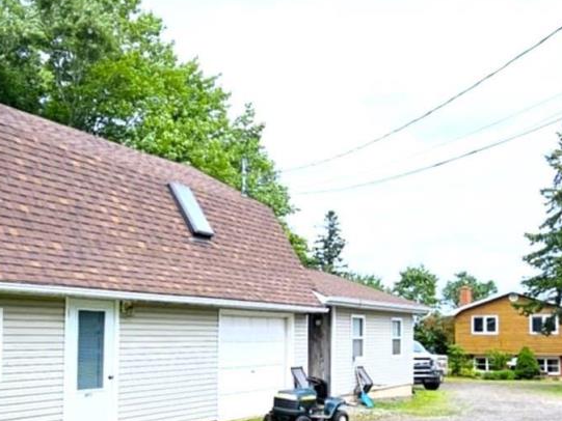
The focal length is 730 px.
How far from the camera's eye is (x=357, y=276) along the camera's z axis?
53.8 meters

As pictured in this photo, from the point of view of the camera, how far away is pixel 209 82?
3154cm

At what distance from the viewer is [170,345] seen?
12621 millimetres

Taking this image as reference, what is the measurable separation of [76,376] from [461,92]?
375 inches

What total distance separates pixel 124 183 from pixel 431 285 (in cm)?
4444

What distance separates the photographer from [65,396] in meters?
10.5

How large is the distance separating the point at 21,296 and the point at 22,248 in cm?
69

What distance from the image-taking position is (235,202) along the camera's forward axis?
17787 millimetres

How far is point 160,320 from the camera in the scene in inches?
487

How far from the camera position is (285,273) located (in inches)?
665

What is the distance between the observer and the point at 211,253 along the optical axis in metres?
14.7

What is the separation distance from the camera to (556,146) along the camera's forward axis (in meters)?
28.6

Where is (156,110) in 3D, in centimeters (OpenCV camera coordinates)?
(-450, -366, 2682)

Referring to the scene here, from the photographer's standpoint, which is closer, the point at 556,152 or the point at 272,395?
the point at 272,395

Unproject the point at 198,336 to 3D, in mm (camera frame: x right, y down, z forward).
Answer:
(-1462, 2266, 13349)

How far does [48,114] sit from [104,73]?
2.48 meters

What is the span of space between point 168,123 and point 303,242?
1226cm

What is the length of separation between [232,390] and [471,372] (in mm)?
24590

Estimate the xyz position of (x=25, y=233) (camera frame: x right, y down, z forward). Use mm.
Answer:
(-3586, 322, 10493)
